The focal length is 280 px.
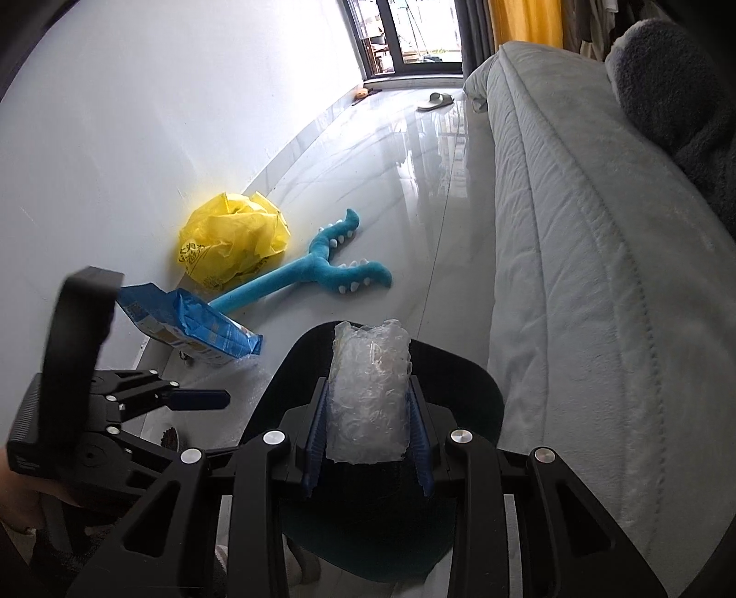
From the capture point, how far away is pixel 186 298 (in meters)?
0.43

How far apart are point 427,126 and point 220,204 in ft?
3.05

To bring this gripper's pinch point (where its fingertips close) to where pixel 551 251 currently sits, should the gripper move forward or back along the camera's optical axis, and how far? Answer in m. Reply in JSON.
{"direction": "forward", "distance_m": 0.031}

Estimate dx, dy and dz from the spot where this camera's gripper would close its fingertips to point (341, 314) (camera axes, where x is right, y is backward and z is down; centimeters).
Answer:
(-6.0, -51.2, -2.7)

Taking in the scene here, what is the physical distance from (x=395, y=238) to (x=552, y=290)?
603mm

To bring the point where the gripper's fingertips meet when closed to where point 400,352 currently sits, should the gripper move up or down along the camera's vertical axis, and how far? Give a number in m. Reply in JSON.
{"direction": "up", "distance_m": 0.019}

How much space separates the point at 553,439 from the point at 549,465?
2.53 inches

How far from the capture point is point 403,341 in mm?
123

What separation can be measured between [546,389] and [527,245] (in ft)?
0.41

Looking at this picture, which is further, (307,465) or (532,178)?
(532,178)

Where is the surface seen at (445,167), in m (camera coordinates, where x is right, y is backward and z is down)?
(0.267, -0.854, -0.488)

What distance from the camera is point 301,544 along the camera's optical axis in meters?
0.18

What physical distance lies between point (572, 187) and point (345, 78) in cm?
184.5

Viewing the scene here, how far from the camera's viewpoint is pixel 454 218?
28.23 inches

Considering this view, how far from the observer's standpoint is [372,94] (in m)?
1.48

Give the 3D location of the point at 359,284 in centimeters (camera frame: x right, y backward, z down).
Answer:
(-1.8, -65.5, -6.0)

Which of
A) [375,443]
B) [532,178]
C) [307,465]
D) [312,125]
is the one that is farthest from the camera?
[312,125]

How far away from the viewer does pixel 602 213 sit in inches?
4.40

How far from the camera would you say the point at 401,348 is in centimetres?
12.0

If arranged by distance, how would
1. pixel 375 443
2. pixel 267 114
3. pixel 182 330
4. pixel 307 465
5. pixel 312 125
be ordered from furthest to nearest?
pixel 312 125 → pixel 267 114 → pixel 182 330 → pixel 375 443 → pixel 307 465

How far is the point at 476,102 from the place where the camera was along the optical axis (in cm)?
86.5

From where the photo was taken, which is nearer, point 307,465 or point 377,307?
point 307,465

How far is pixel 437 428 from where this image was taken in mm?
84

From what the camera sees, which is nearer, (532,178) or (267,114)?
(532,178)

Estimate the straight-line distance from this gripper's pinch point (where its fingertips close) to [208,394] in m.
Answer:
0.15

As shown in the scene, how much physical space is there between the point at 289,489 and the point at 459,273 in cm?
62.2

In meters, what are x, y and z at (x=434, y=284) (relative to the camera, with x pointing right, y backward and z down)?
(0.152, -0.626, -0.060)
